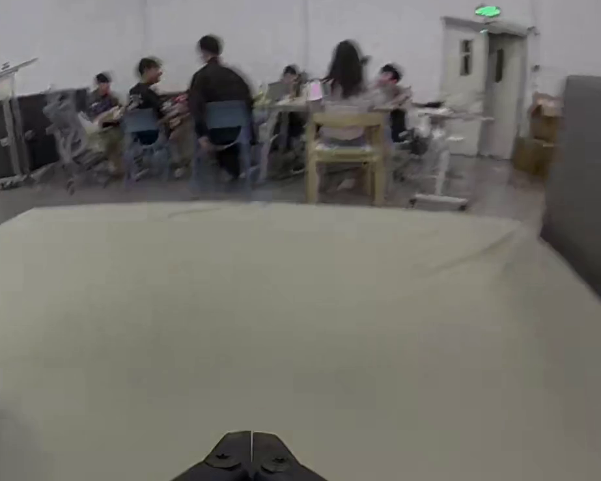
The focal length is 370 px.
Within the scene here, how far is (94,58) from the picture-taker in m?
5.438

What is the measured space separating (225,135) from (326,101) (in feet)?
2.866

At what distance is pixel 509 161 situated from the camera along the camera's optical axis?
227.56 inches

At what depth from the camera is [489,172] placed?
482.7 centimetres

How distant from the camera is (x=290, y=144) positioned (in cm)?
446.2

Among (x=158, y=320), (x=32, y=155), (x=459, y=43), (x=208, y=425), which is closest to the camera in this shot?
(x=208, y=425)

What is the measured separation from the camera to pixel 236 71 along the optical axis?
9.391ft

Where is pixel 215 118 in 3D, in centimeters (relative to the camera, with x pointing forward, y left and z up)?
(284.0, 65.3, 99.4)

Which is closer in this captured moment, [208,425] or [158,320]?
[208,425]

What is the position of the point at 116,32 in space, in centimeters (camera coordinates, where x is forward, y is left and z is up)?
(525.5, 297.7, 368.2)

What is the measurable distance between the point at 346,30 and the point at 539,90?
3266 millimetres

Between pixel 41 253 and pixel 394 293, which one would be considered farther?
pixel 41 253

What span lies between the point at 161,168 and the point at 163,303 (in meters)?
3.829

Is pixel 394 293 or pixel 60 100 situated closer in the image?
pixel 394 293

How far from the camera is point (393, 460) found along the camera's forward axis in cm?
38.4

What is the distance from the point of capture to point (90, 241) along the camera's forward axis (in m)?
0.989

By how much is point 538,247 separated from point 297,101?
121.74 inches

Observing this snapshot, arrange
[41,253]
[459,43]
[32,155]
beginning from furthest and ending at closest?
[459,43]
[32,155]
[41,253]

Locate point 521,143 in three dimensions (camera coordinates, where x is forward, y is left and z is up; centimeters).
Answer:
(516.5, -349.0, 159.0)

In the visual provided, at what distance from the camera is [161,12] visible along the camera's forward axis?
5.108 meters

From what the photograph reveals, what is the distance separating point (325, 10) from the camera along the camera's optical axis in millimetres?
5005

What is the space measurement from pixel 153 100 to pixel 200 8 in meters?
3.168

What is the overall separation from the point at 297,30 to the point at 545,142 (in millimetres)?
3986
